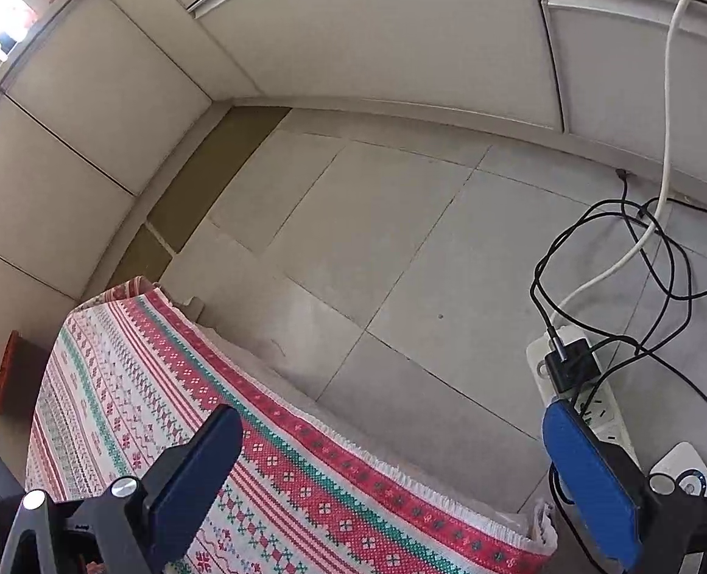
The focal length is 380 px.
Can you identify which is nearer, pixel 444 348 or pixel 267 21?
pixel 444 348

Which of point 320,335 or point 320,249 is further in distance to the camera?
point 320,249

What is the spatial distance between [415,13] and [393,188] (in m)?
0.30

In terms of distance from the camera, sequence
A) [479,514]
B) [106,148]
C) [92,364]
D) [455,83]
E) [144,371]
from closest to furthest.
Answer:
[479,514] → [144,371] → [92,364] → [455,83] → [106,148]

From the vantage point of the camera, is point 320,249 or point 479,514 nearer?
point 479,514

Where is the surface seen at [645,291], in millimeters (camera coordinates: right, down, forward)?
(331, 2, 334)

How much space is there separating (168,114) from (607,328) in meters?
1.27

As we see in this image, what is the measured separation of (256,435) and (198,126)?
3.969ft

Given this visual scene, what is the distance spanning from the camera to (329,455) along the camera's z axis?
0.19m

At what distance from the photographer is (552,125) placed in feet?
1.29

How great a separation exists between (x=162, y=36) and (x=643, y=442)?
1330mm

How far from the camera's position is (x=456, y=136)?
593 millimetres

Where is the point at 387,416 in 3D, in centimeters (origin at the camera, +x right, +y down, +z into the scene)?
(4.0, 15.9, 44.4)

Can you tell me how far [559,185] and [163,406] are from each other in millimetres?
533

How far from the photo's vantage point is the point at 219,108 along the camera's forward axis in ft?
3.75

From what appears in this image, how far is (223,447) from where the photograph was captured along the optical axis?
0.09 metres

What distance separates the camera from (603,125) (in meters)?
0.33

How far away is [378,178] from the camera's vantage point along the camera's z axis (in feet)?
2.09

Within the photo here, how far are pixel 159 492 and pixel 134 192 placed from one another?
1.26 metres

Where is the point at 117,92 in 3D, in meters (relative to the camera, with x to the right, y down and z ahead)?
(-0.735, -0.591, 0.864)

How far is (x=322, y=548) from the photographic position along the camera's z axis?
15.1 cm

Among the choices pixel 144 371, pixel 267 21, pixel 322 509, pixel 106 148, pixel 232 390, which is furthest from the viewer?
pixel 106 148

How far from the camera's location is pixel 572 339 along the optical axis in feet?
1.12
